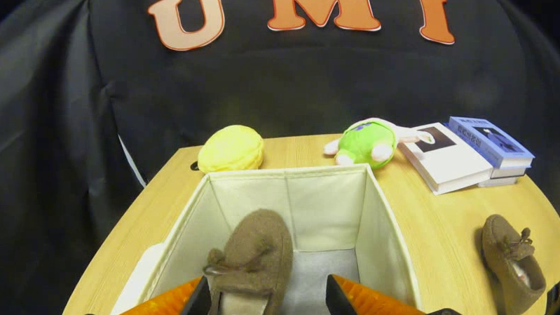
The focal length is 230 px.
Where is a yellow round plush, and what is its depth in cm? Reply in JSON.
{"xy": [231, 149], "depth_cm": 51.5}
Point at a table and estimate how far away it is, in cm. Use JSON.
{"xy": [444, 225], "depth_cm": 33.1}
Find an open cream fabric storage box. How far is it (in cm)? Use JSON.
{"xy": [331, 201], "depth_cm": 27.1}
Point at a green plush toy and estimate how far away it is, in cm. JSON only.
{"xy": [370, 142], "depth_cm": 43.7}
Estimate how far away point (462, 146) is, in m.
0.419
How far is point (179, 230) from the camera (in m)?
0.208
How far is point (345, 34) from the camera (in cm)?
53.9
